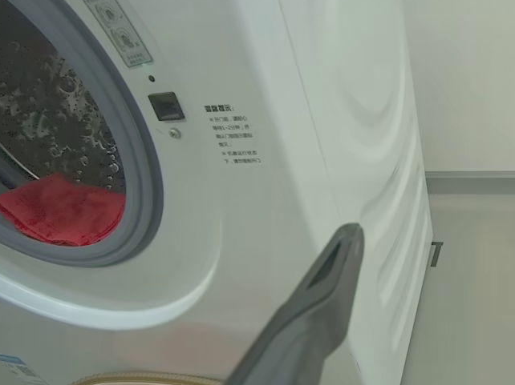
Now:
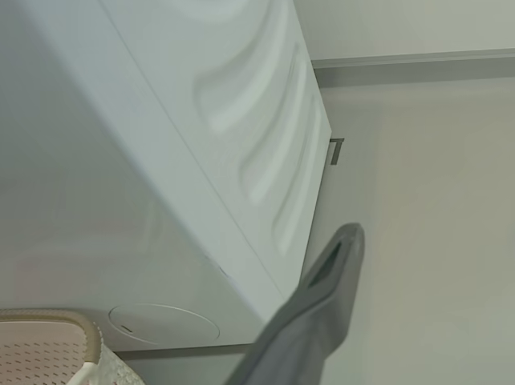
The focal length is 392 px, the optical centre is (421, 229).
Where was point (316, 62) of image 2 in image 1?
[428, 174]
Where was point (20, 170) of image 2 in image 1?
[237, 275]
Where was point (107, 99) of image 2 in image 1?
[317, 233]
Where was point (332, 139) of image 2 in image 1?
[433, 242]
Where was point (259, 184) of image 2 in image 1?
[385, 288]
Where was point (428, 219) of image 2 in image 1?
out of view
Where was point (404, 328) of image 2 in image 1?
out of view
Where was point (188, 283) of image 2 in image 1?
[326, 373]
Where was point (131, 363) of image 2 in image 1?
out of view
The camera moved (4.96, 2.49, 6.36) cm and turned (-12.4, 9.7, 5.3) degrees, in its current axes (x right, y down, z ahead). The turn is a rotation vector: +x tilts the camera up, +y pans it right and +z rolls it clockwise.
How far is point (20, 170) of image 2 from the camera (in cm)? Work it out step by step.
In image 1: (237, 275)
Lens distortion: too large to triangulate
Estimated depth ≈ 25.2 cm
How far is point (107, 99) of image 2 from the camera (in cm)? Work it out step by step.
In image 1: (317, 233)
Lens distortion: too large to triangulate
Estimated depth ≈ 23.2 cm
